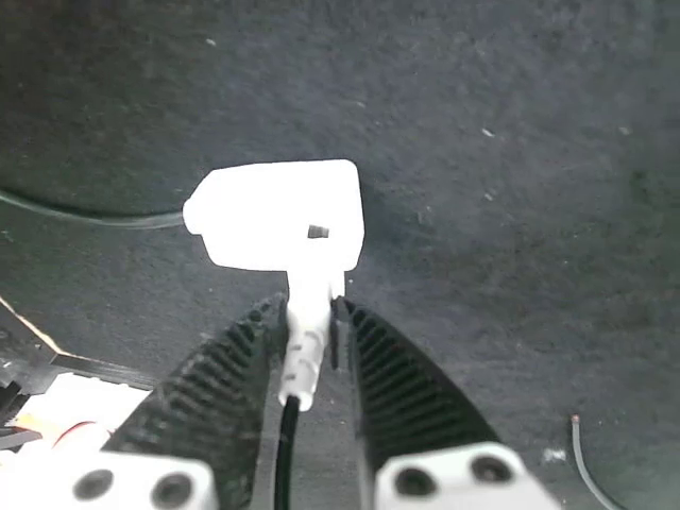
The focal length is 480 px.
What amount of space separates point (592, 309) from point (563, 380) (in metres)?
0.04

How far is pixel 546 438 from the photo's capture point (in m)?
0.21

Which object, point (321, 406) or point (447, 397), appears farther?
point (321, 406)

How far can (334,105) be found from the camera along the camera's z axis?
13.7cm

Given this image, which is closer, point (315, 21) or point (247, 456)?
point (247, 456)

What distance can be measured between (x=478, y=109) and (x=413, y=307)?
7.7 cm

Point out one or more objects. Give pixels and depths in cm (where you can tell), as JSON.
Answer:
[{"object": "white two-prong plug", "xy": [277, 215], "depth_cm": 13.8}, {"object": "black cable", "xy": [284, 445]}]

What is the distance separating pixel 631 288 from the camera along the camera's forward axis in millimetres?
156

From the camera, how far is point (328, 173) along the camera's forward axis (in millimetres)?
140

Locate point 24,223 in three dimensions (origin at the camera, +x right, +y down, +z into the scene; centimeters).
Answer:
(-12.0, -0.9, 18.8)

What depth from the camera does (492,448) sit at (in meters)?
0.08

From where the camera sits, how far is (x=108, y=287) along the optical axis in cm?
20.3

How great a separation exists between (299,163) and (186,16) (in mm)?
49

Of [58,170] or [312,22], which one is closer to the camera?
[312,22]

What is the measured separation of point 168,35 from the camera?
133 millimetres

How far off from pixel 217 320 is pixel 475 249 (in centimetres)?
11.0

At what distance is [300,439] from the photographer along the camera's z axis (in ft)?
0.82

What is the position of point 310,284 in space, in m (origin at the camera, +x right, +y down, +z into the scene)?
(-0.007, 0.010, 0.135)
